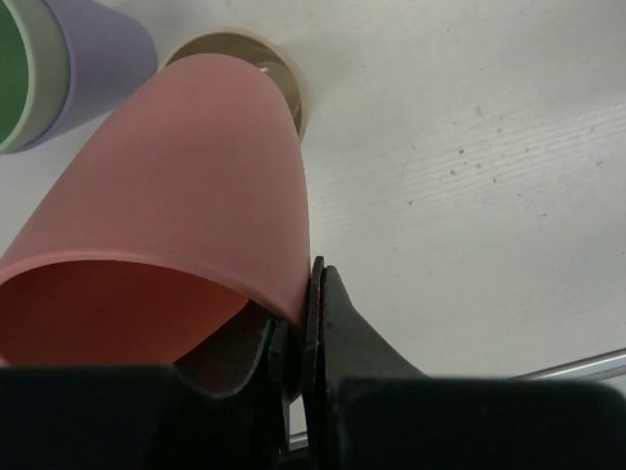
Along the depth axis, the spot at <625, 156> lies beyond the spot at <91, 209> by 22.6 cm.
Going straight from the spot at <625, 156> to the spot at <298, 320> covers 32.0 cm.
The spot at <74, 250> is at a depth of 9.5 cm.
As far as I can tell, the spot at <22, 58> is 26.2 cm from the camera.
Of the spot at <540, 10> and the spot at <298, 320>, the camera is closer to the spot at <298, 320>.
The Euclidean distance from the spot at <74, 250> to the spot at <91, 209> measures 1.2 cm.
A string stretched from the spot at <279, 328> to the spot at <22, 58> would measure 24.5 cm.
